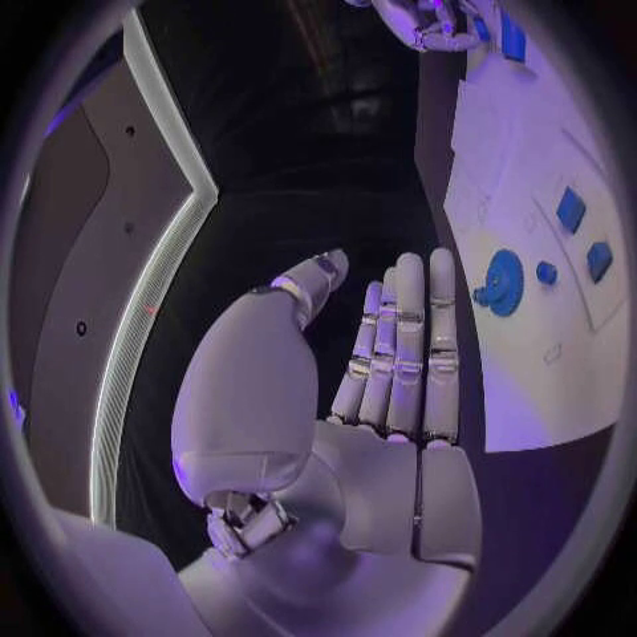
the spot at (461, 177) depth = 23.4 centimetres.
foreground pick, the spot at (459, 209) vs the spot at (479, 256) = The spot at (479, 256).
the spot at (453, 167) z distance from camera = 26.1 centimetres.
Distance (the spot at (479, 256), the spot at (461, 177)) = 13.7 centimetres.
